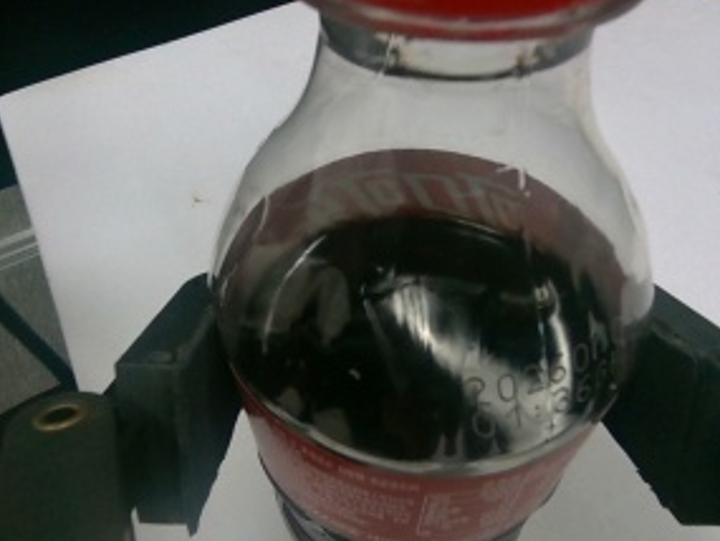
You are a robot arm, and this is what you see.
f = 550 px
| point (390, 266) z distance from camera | 6 centimetres |
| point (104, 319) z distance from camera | 25 centimetres |
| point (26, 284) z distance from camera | 108 centimetres |
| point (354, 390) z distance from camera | 6 centimetres |
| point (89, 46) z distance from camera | 85 centimetres |
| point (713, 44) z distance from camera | 36 centimetres |
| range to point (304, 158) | 6 centimetres |
